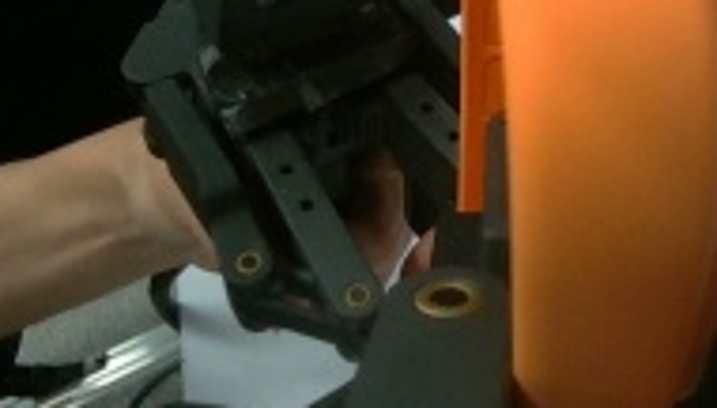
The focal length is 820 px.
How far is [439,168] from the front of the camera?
0.608 feet

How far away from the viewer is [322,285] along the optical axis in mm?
163

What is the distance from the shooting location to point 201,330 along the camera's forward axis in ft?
1.310

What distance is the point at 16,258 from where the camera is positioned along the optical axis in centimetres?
28.8

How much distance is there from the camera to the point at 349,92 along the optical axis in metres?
0.191

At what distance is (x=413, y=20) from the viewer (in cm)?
19.8

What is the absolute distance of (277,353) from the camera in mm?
369

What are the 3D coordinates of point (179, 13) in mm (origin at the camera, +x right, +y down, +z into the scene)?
(-40, -44, 195)

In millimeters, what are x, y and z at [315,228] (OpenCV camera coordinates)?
(-8, 5, 168)

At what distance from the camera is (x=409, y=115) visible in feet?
0.615

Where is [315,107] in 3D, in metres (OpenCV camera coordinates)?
(-0.009, -0.021, 0.184)

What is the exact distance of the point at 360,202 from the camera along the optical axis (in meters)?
0.220
